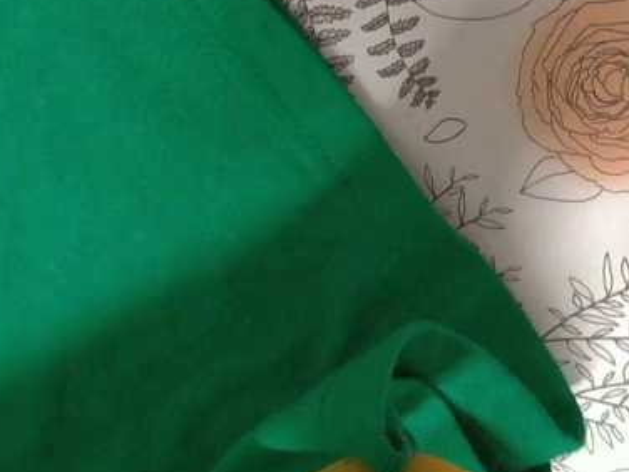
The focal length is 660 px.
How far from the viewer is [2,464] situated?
207 mm

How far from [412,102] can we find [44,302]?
118 millimetres

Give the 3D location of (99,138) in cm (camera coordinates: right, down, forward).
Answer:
(-5.4, -2.5, 17.2)

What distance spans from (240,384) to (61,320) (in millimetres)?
57

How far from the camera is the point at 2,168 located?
186mm

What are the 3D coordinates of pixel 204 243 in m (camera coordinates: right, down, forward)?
(-0.027, 0.002, 0.167)

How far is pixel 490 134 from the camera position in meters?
0.13

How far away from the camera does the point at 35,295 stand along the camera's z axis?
191mm

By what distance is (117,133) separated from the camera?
0.17 meters

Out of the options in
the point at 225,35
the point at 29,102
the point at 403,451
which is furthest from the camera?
the point at 29,102

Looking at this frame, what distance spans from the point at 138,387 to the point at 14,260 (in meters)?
0.05

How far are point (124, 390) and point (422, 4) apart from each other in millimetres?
127

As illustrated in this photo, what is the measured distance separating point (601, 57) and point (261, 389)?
0.11 m

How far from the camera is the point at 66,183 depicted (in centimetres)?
17.9

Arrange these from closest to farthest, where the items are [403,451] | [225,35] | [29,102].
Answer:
[403,451] < [225,35] < [29,102]

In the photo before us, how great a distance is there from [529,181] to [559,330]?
33 mm

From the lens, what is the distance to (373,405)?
0.09 meters

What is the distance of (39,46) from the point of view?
6.86 inches

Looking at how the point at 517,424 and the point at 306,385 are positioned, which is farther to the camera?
the point at 306,385

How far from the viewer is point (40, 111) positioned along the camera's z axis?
0.18 m

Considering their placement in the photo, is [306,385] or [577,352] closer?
[577,352]

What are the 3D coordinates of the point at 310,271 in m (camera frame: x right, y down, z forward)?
(-0.001, 0.009, 0.156)

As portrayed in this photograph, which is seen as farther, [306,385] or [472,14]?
[306,385]
